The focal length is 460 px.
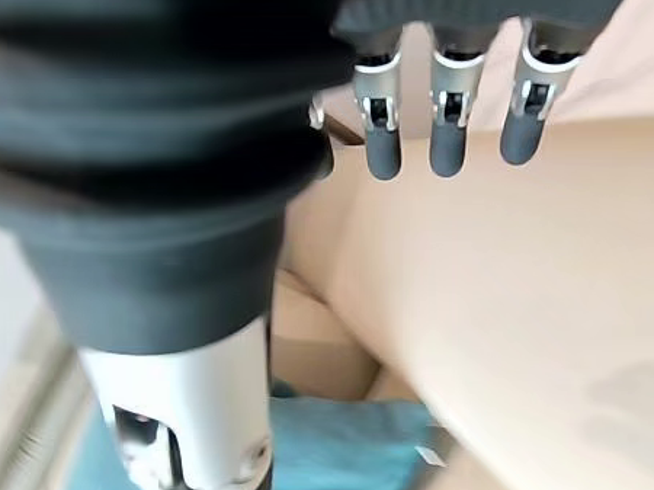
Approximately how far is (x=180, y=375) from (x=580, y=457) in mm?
243

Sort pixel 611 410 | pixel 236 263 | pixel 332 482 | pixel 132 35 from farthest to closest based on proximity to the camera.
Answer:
1. pixel 332 482
2. pixel 611 410
3. pixel 236 263
4. pixel 132 35

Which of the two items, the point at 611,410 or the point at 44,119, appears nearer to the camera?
the point at 44,119

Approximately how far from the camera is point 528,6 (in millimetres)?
67

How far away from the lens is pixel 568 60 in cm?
11.4

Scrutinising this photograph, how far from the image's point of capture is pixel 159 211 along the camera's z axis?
53mm

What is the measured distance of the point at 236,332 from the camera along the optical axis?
0.070 meters

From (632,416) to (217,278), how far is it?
23.6 centimetres

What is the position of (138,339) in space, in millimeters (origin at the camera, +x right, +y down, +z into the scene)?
(-27, 14, 67)

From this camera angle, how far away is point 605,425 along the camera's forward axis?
22.3cm

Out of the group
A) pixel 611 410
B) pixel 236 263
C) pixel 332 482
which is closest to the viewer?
pixel 236 263

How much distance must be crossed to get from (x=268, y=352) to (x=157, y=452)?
1.05 inches

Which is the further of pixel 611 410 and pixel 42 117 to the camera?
pixel 611 410

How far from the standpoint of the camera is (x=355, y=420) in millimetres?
436

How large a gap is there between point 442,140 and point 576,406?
169 mm

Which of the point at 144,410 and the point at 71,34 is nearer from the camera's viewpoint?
the point at 71,34

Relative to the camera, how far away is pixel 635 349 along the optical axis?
0.221 m

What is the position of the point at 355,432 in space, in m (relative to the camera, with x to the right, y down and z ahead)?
(0.027, 0.178, 0.428)

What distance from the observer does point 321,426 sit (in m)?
0.437

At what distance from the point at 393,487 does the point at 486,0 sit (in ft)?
1.448

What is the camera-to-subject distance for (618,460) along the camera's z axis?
21.5 cm

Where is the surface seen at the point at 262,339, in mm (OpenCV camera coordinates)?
(-11, 16, 76)

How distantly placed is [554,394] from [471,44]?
21.1 cm
